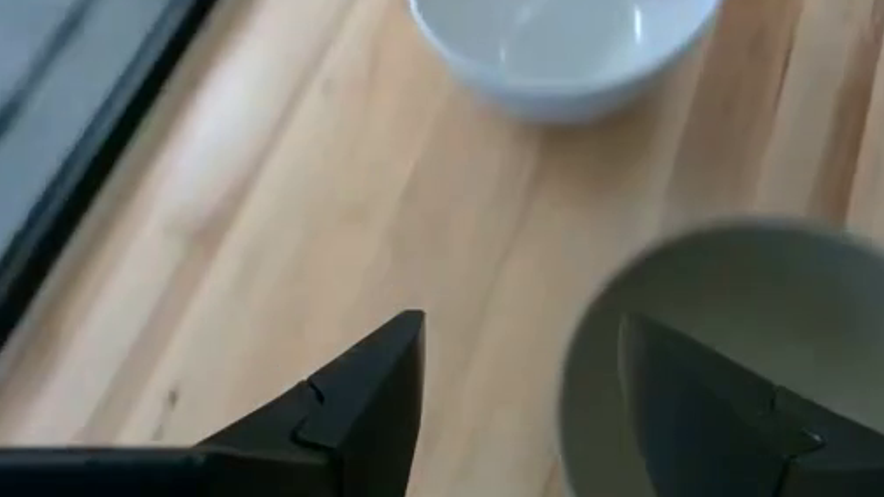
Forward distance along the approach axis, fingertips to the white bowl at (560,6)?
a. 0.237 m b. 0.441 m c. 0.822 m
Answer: a
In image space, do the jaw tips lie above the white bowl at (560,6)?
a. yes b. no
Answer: b
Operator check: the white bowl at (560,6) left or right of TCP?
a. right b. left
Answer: a
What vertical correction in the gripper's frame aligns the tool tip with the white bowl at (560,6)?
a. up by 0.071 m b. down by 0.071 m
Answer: a
